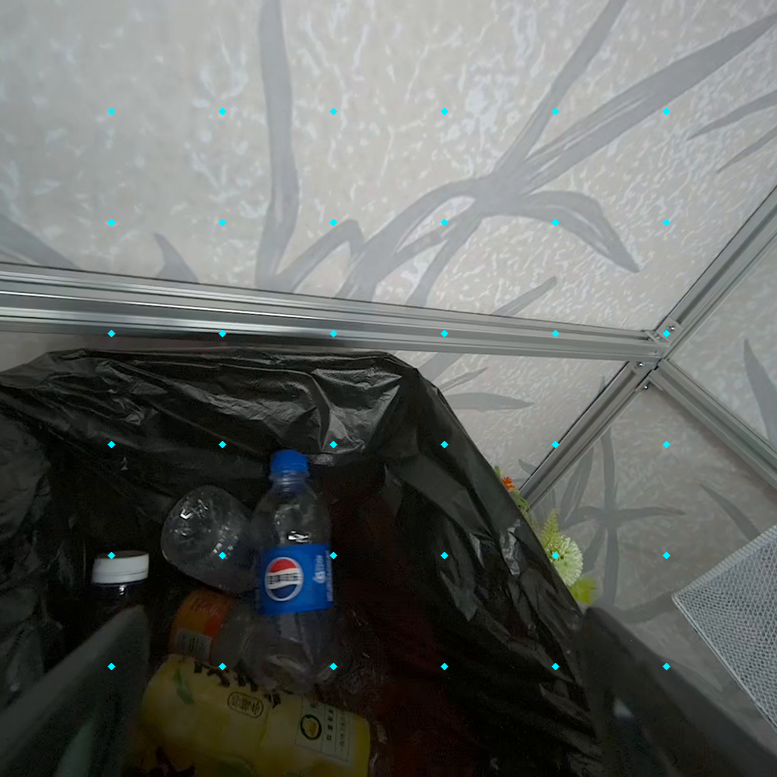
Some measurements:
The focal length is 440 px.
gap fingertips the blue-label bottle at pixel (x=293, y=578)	0.270 metres.
